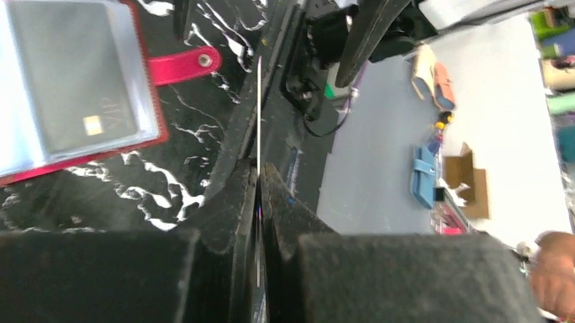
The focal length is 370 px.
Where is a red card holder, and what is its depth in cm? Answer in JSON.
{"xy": [174, 68], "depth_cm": 27.9}
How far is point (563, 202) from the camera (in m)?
1.919
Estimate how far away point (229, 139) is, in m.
0.327
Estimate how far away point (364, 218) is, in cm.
49.8
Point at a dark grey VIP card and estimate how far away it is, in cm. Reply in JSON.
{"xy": [63, 29], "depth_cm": 20.9}
